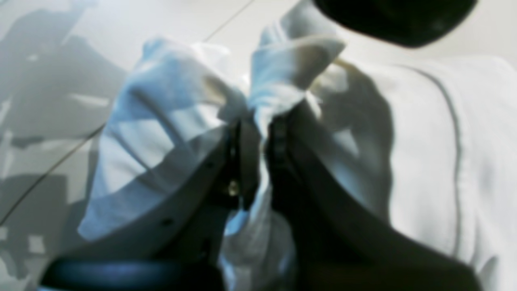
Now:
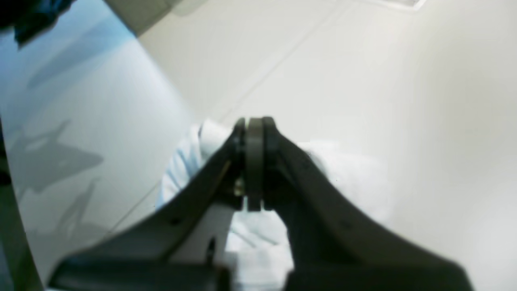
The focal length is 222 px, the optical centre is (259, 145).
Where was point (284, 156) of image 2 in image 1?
on the gripper
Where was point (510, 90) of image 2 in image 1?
out of view
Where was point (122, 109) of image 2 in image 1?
out of view
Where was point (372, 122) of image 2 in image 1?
[480, 41]
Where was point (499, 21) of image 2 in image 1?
out of view
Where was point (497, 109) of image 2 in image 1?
out of view
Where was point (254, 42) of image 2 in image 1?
out of view
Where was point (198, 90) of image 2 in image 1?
out of view
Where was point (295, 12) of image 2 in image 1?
out of view
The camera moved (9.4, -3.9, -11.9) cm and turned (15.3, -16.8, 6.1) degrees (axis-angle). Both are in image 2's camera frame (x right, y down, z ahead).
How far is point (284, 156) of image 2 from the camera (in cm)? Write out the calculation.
Same point in image 1: it moves with the camera, so can't triangulate
Depth ≈ 8.8 cm
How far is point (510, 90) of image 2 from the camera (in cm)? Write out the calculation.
Same point in image 1: out of view, so can't triangulate
Depth ≈ 23.5 cm
